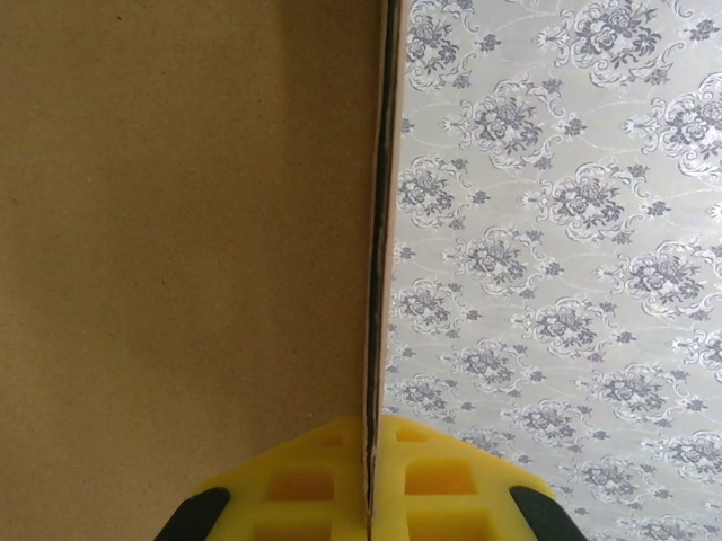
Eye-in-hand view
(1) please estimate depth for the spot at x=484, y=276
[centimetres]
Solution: 39.9 centimetres
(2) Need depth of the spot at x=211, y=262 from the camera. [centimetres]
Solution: 13.1 centimetres
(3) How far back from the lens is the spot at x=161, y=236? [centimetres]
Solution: 13.0 centimetres
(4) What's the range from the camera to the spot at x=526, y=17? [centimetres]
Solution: 30.2 centimetres
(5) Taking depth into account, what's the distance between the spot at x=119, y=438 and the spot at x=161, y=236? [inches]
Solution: 3.1 inches
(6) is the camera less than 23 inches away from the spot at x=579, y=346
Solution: yes
